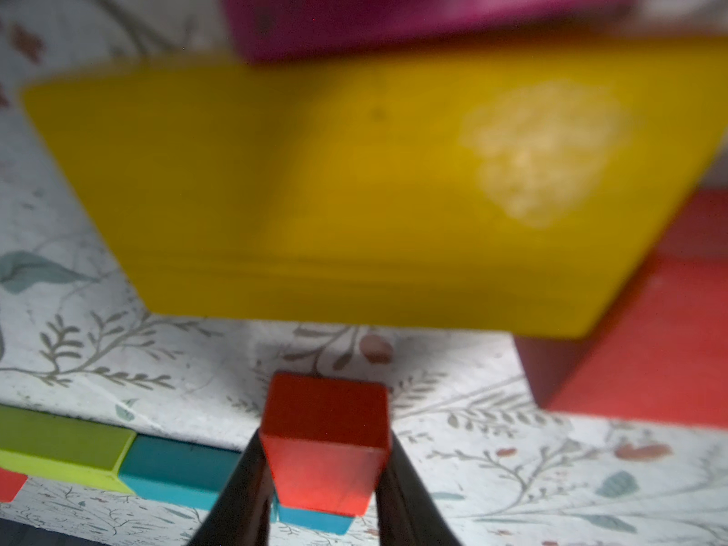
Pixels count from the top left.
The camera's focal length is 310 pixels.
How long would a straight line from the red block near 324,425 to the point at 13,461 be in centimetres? Approx. 13.9 cm.
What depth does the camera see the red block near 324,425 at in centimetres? Approx. 7.0 cm.
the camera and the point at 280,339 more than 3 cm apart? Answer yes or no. Yes.
